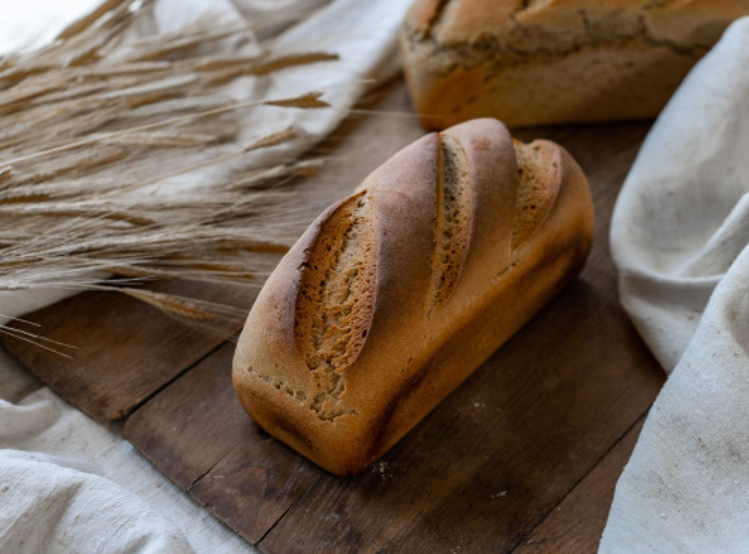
**Question:** The spot at pixel (460,192): more than 30 cm from the lens or not? Write 1 for yes and 0 for no.
**Answer:** 1

**Question:** Next, the distance between the spot at pixel (504,298) and the loaf of bread at (409,289). Measure in cm. Digits only.
**Answer:** 7.1

**Question:** What is the Euclidean distance between the spot at pixel (460,192) and the spot at pixel (405,295), in cm? Digits only.
**Answer:** 6.6

**Question:** The loaf of bread at (409,289): less than 130 cm from camera? Write 1 for yes and 0 for no.
**Answer:** 1

**Question:** distance camera the spot at pixel (504,298)
Measure in cm. Digits only.
**Answer:** 63.8

**Question:** If I'm looking through this camera, how far away is the spot at pixel (552,406), in cm? Digits only.
**Answer:** 64.4

**Question:** Depth to the spot at pixel (405,295), please. Measure in cm. Digits only.
**Answer:** 58.3

